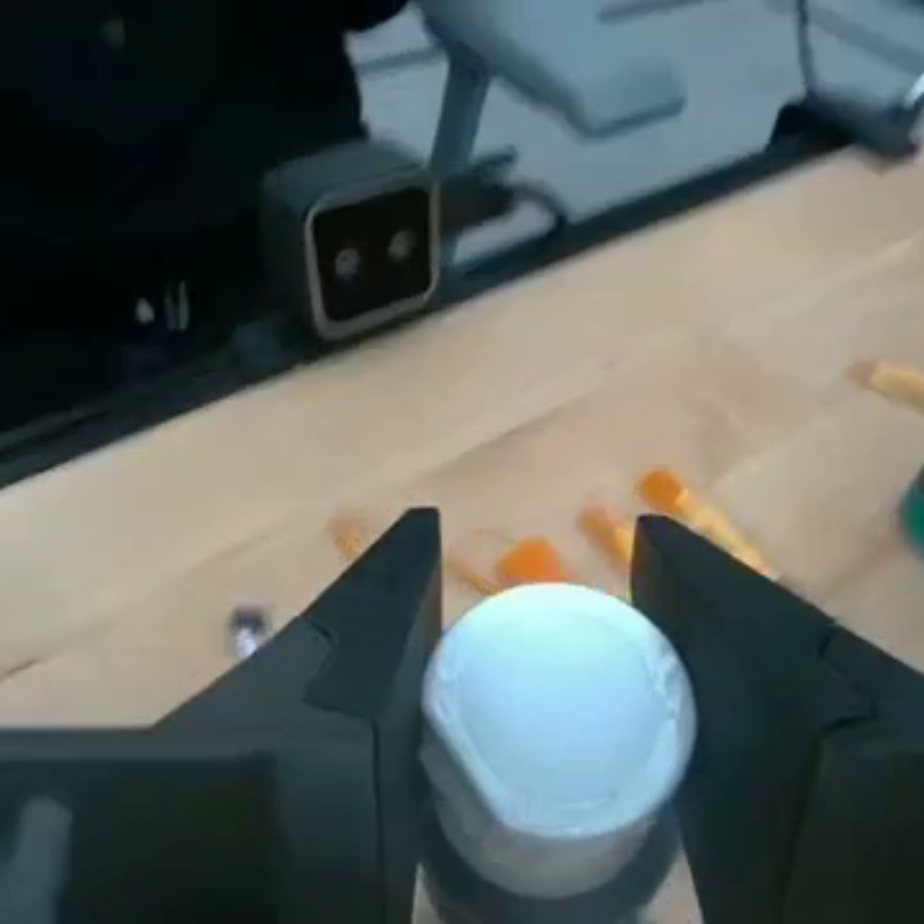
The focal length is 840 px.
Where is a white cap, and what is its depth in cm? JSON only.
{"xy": [560, 696], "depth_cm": 8.1}
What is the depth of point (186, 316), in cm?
61.4
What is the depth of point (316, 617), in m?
0.08
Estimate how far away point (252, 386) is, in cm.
25.2
